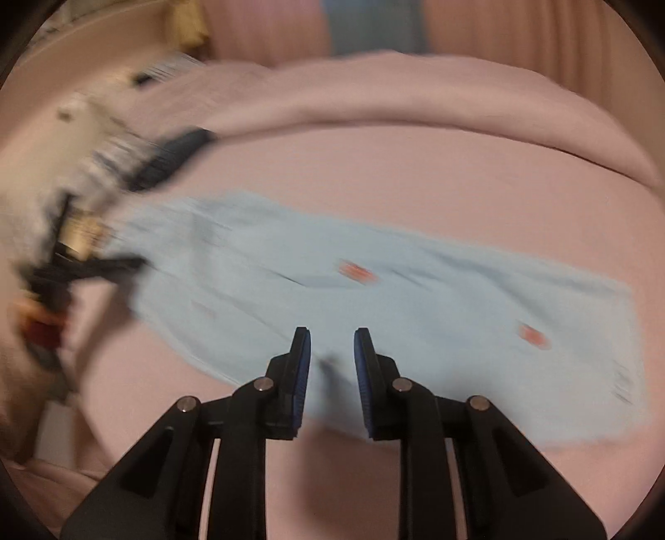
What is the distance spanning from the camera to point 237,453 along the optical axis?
0.166ft

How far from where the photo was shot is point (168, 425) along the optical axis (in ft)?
0.185

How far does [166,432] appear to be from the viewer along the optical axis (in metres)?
0.054
